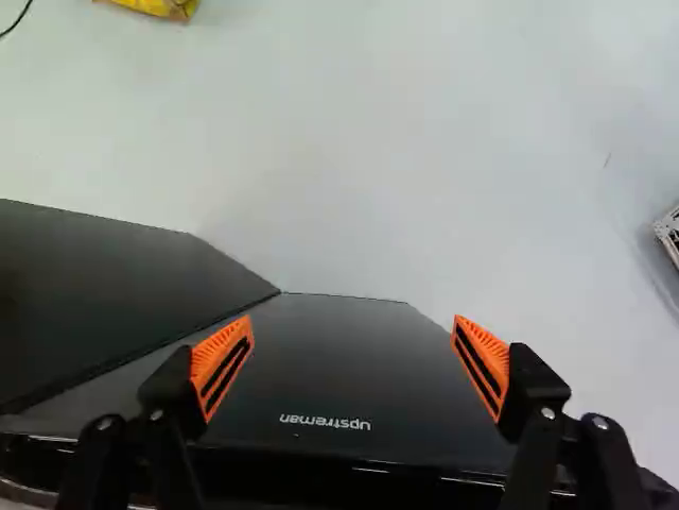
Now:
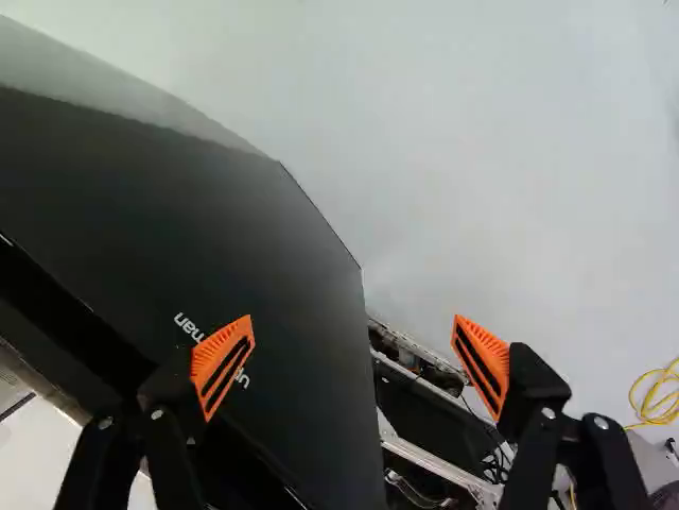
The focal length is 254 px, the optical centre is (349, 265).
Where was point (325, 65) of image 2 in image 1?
[331, 221]
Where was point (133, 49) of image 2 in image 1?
[175, 204]
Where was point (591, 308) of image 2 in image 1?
hidden
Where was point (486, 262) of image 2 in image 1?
hidden
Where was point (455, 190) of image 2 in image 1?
[446, 318]
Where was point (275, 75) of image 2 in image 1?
[290, 227]
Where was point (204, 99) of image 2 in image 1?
[229, 243]
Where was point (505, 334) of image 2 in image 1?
hidden
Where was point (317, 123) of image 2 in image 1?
[323, 262]
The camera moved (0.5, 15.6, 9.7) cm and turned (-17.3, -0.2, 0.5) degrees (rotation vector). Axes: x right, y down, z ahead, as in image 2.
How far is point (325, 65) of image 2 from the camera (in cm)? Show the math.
Same point in image 1: (331, 221)
Lens distortion: small
Corrected for the turn = (331, 221) rotated by (17.3, 0.2, -0.5) degrees = (329, 135)
Shift in y = 135 - 65 = 70 px
Pixels from centre = 135 - 265 = -130 px
Depth = (focal length × move down - pixels from centre × move ahead) / shift = (254 × 15.6 - (-130) × 9.7) / 70 = (3962.4 - (-1261)) / 70 = 5223.4 / 70 = 74.6 cm
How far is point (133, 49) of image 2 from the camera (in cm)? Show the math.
Same point in image 1: (175, 204)
Lens distortion: too large to triangulate
Estimated depth ≈ 72.6 cm
